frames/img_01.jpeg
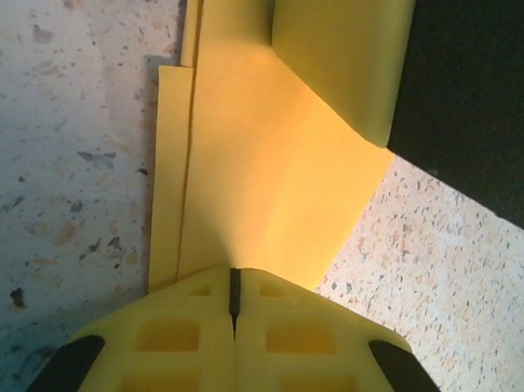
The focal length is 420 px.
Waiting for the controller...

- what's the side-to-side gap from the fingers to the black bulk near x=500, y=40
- right 0.03 m
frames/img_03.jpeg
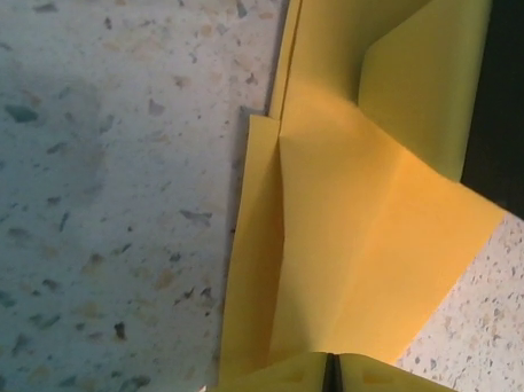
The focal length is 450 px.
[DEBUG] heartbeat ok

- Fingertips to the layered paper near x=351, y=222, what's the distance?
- 0.04 m
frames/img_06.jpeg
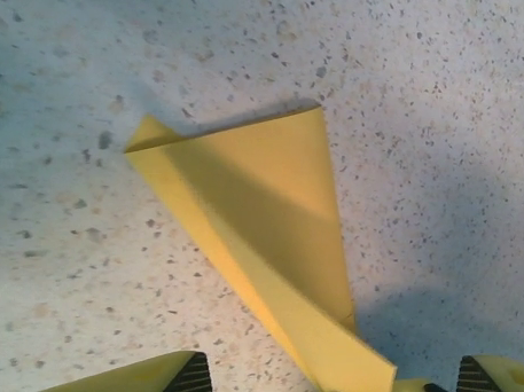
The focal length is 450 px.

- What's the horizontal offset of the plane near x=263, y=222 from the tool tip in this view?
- left 0.03 m
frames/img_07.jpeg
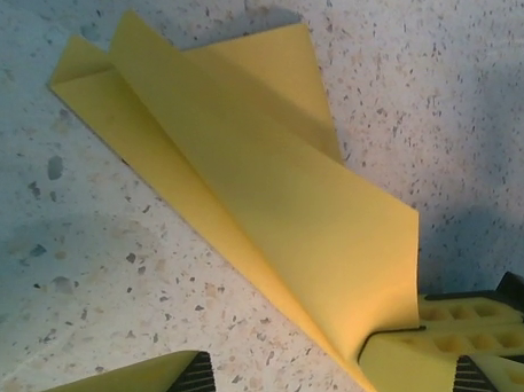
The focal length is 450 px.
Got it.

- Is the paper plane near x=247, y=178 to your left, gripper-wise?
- yep
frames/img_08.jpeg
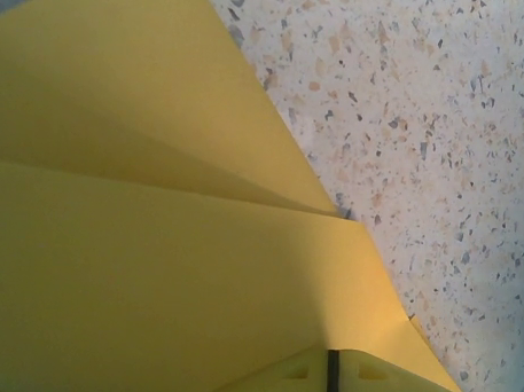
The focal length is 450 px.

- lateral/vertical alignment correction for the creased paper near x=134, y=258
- left 0.03 m and up 0.04 m
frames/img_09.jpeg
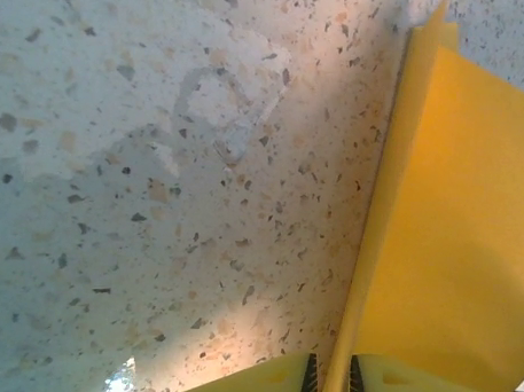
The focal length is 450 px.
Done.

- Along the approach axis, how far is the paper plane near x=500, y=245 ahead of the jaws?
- 0.04 m
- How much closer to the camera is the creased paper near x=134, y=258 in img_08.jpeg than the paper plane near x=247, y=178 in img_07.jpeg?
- 0.06 m
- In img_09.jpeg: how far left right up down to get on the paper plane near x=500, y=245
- right 0.05 m and up 0.01 m
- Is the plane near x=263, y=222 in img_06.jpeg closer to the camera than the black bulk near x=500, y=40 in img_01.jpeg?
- nope
